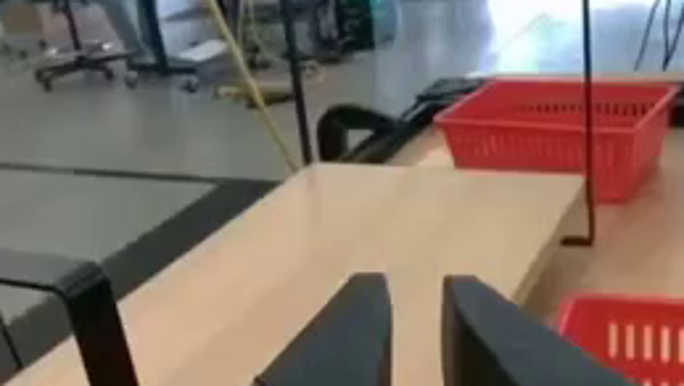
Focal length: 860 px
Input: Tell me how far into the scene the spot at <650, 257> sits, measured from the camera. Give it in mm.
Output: 526
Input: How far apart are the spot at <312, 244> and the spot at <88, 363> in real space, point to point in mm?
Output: 334
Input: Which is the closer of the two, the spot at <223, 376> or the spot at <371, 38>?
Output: spot at <223, 376>
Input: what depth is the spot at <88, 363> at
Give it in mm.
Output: 165
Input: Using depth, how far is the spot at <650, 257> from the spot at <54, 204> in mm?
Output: 3381
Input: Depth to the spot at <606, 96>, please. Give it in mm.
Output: 706
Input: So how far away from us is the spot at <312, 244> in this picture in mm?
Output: 498
